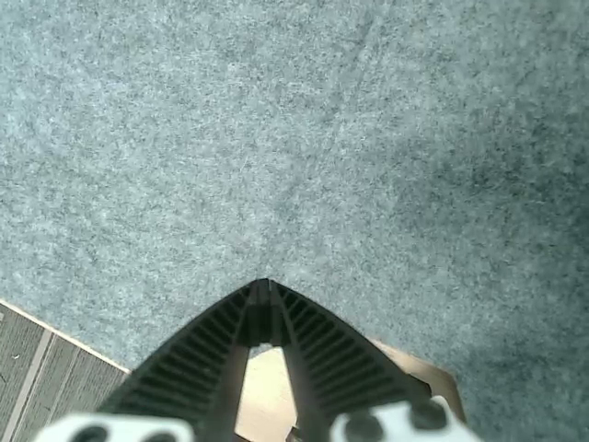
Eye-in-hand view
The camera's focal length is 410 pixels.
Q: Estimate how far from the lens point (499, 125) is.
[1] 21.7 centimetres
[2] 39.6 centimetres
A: [1]
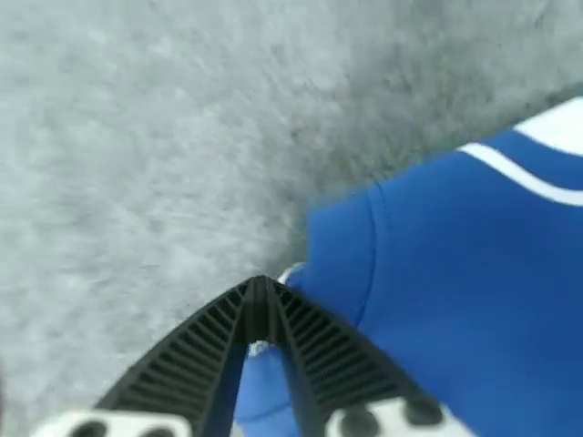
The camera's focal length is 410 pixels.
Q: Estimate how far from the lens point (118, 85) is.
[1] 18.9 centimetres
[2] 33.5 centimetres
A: [1]
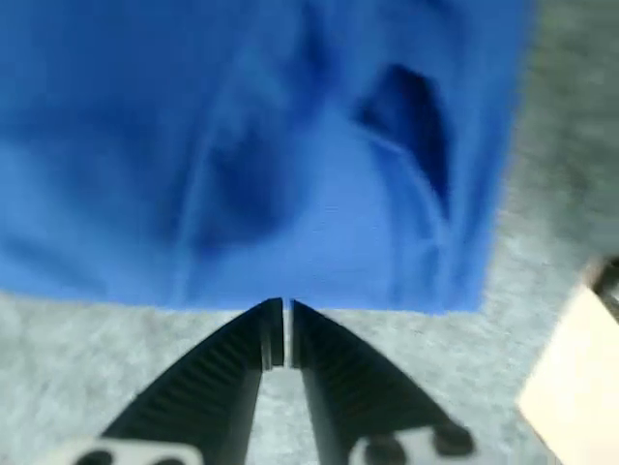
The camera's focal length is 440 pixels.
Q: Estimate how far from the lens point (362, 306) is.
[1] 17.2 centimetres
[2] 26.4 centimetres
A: [1]
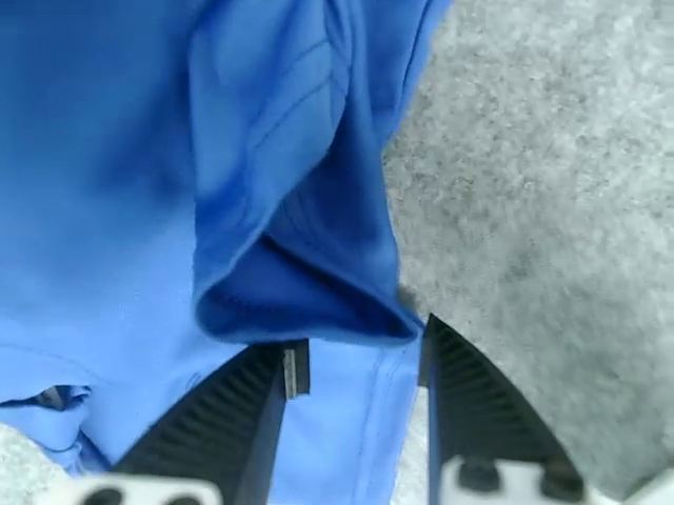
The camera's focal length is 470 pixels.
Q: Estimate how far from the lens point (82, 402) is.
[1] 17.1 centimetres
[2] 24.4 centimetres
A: [1]
